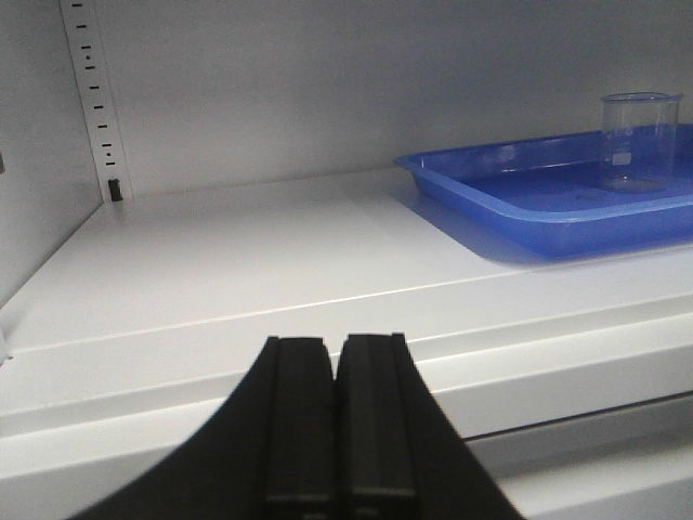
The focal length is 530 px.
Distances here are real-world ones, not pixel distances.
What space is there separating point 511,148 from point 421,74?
153mm

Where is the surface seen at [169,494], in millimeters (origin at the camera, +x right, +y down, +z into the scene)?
(-20, 31, 65)

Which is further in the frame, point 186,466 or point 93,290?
point 93,290

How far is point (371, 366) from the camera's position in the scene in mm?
101

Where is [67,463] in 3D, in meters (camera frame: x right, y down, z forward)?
(-0.094, 0.080, 0.190)

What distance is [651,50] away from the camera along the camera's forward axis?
2.204 feet

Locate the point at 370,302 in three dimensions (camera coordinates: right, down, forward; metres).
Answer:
(0.019, 0.034, 0.278)

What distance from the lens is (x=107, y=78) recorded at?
0.558 metres

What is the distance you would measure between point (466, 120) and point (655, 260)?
0.382 meters

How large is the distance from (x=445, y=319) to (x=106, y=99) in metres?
0.460

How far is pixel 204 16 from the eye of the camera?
22.13 inches

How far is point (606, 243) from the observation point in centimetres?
30.6

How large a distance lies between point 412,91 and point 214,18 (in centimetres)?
23.2

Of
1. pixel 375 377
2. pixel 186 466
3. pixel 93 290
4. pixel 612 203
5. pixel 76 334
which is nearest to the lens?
pixel 186 466

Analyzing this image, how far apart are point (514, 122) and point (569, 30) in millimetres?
122

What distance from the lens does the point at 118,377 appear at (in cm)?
22.8

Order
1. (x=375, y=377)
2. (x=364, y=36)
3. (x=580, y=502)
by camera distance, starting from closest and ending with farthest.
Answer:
(x=375, y=377)
(x=580, y=502)
(x=364, y=36)

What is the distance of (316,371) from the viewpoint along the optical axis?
10.3 centimetres

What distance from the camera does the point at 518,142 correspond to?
53.9 centimetres

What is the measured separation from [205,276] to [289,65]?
0.334 m

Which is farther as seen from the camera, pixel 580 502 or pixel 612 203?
pixel 612 203

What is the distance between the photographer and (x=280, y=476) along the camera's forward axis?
7.6 centimetres
